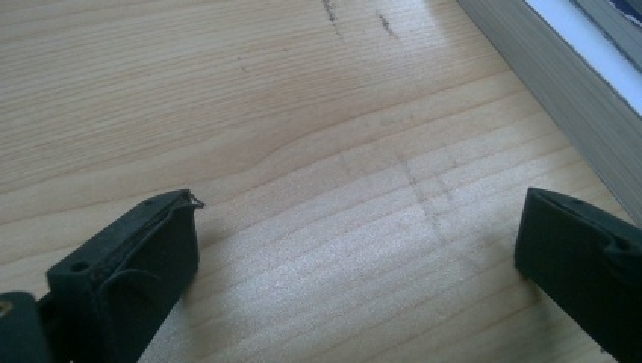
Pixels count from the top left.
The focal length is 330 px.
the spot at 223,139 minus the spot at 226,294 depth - 2.2 centimetres
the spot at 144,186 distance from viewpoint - 10.7 centimetres
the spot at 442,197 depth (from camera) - 10.5 centimetres
